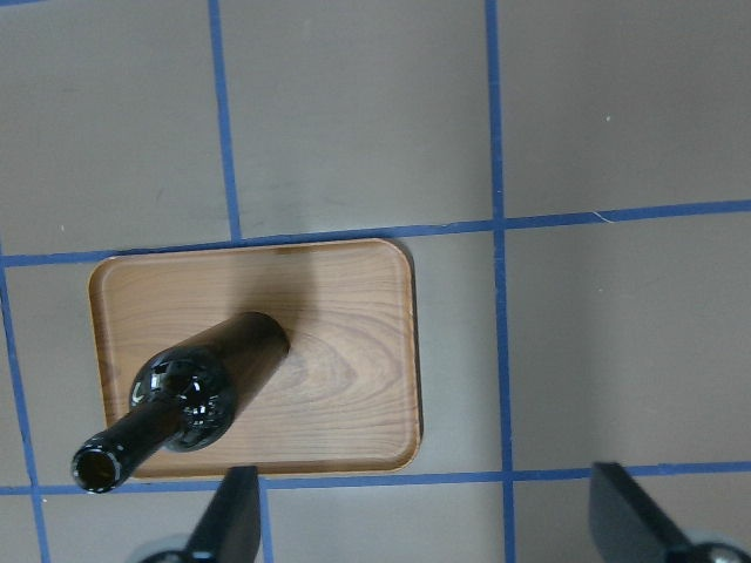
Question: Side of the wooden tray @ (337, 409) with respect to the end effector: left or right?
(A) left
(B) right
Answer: (A)

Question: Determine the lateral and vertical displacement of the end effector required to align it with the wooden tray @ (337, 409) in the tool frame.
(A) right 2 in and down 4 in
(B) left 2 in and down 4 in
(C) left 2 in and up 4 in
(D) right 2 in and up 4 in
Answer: (B)

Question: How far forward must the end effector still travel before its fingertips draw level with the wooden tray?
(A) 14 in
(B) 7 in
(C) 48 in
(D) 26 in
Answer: (A)

